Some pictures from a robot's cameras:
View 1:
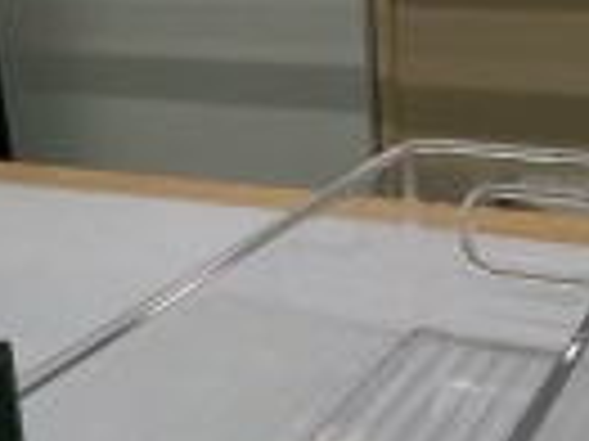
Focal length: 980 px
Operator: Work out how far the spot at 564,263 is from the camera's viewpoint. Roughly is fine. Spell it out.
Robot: Forty-one centimetres
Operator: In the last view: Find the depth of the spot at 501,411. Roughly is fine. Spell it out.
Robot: Thirty centimetres
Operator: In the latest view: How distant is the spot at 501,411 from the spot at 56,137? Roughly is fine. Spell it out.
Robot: One hundred seventy centimetres
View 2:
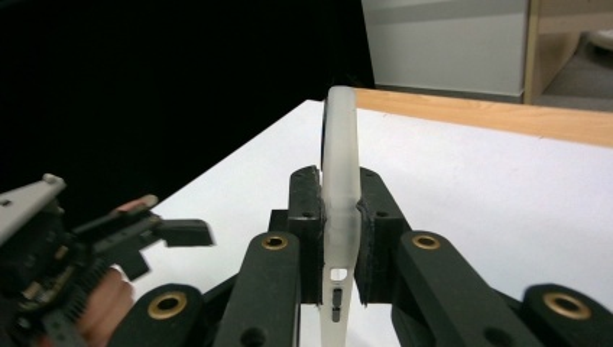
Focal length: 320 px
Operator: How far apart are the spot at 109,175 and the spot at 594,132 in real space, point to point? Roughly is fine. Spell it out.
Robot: One hundred twenty-one centimetres
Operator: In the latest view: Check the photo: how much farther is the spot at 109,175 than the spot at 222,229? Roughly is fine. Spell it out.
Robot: Sixty-four centimetres
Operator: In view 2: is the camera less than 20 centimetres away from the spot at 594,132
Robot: No
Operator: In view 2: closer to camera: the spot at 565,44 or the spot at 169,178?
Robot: The spot at 169,178
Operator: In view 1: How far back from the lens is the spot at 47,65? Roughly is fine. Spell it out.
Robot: One hundred eighty-five centimetres
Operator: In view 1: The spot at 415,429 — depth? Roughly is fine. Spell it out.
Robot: Thirty centimetres
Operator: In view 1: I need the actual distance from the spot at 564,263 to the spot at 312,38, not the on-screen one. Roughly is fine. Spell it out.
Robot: One hundred twenty-one centimetres
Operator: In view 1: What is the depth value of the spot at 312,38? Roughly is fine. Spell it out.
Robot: One hundred fifty-eight centimetres
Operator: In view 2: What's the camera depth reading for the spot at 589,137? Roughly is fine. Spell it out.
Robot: Thirty-five centimetres
